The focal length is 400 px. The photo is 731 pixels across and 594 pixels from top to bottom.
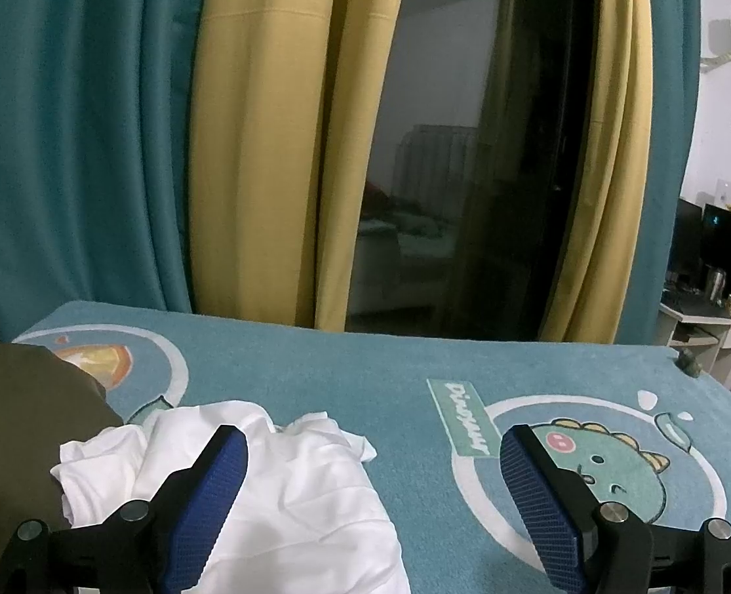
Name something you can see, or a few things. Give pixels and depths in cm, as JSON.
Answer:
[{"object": "crumpled white garment", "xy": [286, 540], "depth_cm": 20.2}, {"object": "teal dinosaur mat", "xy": [379, 377], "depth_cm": 50.9}]

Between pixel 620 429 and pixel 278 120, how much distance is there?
0.622m

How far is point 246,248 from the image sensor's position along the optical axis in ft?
1.926

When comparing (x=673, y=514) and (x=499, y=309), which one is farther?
(x=499, y=309)

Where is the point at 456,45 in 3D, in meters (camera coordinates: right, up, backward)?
(0.256, 0.733, -0.989)

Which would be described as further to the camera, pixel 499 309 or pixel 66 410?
pixel 499 309

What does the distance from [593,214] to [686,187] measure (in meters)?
1.223

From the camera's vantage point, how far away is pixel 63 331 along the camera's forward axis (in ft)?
1.565

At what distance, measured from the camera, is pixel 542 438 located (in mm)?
410

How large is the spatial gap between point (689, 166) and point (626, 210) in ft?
4.033

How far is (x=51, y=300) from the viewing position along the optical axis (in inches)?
20.19

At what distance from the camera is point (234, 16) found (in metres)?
0.451

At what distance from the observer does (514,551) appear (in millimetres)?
263

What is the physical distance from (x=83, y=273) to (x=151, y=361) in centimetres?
24.9

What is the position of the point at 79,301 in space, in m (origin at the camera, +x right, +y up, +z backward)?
(-0.486, 0.002, -0.565)

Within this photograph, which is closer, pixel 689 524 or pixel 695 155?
pixel 689 524

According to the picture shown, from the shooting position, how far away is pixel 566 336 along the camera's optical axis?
1018 millimetres

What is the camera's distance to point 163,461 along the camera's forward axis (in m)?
0.234
